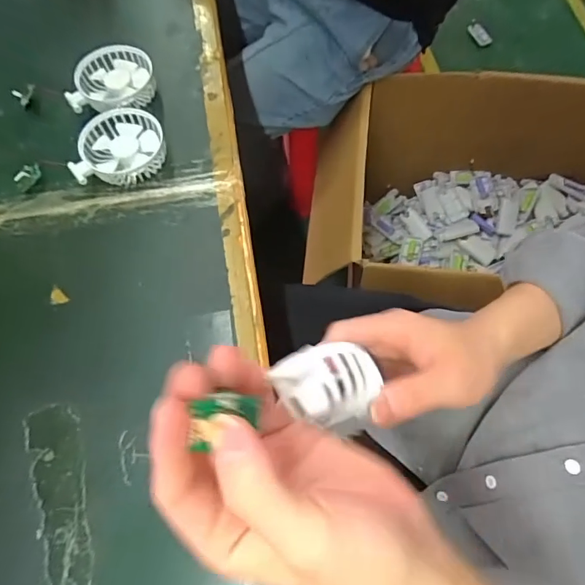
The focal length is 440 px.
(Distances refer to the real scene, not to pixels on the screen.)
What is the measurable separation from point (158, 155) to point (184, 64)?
15.4 centimetres

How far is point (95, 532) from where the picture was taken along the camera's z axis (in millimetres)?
376

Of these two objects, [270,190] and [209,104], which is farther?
[270,190]

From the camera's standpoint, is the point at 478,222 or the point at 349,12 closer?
the point at 349,12

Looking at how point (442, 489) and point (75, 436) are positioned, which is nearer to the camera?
point (75, 436)

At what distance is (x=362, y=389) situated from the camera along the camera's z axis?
10.16 inches

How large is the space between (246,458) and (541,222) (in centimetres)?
100.7

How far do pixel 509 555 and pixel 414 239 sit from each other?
72.7cm

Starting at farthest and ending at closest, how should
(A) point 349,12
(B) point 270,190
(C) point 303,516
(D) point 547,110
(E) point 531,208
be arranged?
(B) point 270,190
(E) point 531,208
(D) point 547,110
(A) point 349,12
(C) point 303,516

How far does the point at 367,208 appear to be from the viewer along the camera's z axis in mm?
1152

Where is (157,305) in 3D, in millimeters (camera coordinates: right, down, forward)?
(-134, 13, 447)

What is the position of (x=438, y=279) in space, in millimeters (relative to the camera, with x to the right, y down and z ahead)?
(218, -19, 655)

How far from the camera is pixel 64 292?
45.6 cm

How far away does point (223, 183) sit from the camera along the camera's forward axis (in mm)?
498

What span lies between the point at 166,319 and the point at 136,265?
7.2cm

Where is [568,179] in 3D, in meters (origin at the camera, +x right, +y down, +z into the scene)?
(0.624, -0.256, 0.977)

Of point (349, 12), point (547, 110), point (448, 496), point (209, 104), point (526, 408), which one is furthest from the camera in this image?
point (547, 110)

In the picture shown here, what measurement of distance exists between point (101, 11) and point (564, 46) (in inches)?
61.96

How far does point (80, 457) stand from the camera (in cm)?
39.6

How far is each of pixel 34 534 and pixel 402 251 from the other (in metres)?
0.856

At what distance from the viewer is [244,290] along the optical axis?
0.448m

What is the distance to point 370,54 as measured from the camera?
2.496ft

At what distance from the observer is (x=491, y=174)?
101.7 centimetres
